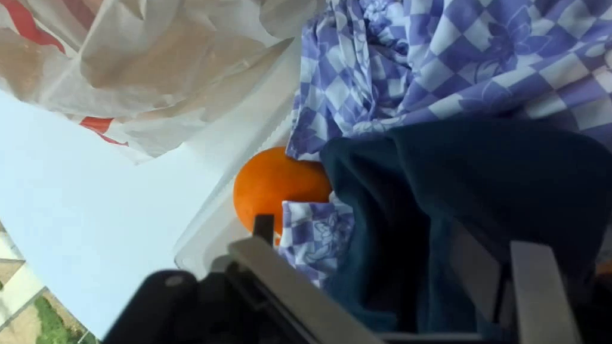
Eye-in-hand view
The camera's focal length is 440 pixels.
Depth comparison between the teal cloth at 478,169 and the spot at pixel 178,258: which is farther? The spot at pixel 178,258 lies farther out.
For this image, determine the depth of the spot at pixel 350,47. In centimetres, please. I'd say 26.9 cm.
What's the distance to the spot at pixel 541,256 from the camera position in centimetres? Around 12.7 cm.
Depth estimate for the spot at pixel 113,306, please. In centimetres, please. About 70.7 cm from the camera.
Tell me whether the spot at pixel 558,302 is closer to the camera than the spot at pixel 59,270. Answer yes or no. yes
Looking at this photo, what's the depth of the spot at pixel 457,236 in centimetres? Its depth is about 16.4 cm.
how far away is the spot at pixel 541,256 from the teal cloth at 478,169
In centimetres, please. Close to 7.4 cm.
